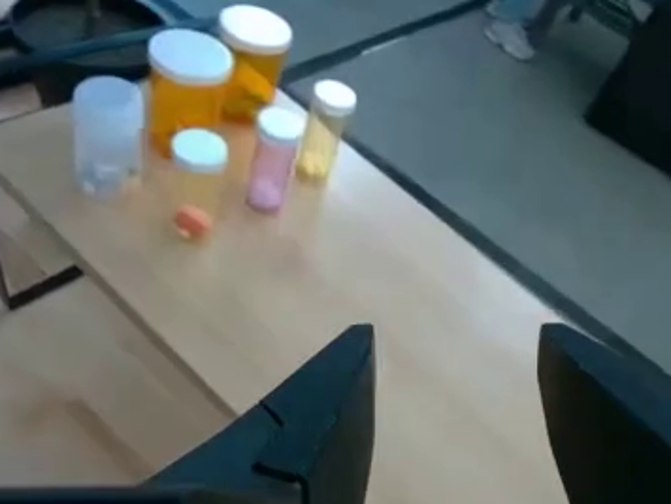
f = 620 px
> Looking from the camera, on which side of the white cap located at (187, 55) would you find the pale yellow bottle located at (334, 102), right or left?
right
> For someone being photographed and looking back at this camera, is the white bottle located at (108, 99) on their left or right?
right
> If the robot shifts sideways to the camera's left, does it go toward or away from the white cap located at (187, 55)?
toward
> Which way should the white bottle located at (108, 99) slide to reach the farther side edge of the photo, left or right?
right
